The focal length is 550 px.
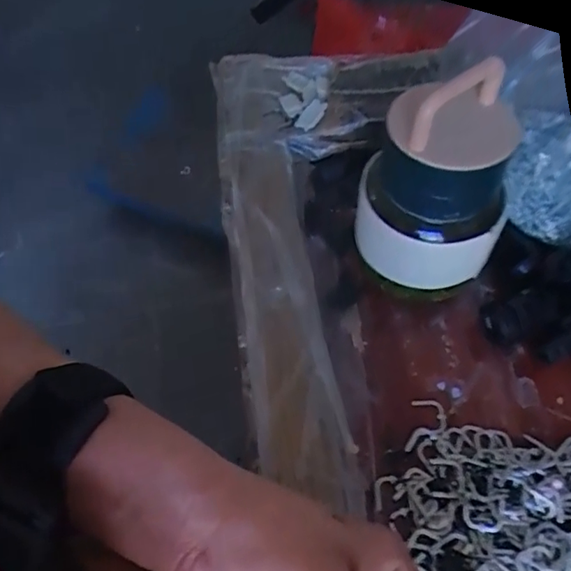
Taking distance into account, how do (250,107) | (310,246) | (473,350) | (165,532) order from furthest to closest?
(250,107)
(310,246)
(473,350)
(165,532)

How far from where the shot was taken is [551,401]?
0.995 feet

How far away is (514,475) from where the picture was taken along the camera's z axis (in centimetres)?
27.3

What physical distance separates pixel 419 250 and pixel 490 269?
70mm

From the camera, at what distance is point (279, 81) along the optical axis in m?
0.414

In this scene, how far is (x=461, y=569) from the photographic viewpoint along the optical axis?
25.7 centimetres

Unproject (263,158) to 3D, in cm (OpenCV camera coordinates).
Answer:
(-1.5, -8.5, 36.6)

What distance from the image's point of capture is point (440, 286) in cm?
30.2

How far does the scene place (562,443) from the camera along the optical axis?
287 millimetres

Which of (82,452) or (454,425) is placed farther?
(454,425)

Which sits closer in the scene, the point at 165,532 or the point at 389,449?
the point at 165,532

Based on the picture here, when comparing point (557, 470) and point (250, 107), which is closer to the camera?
point (557, 470)

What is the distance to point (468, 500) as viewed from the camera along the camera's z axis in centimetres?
26.9

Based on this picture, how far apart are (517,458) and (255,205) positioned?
20.8 centimetres

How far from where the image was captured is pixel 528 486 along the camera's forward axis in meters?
0.270

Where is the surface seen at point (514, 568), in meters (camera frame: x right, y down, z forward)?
(0.108, 0.134, 0.258)

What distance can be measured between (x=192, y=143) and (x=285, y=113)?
0.857m

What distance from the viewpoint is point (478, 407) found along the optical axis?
299 millimetres

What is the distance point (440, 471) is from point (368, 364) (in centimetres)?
6.9

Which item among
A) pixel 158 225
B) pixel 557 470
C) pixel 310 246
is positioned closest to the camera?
pixel 557 470

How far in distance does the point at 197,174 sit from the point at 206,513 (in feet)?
3.928

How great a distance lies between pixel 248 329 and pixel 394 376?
3.42 inches

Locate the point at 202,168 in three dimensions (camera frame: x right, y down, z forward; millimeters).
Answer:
(-197, -276, 1287)
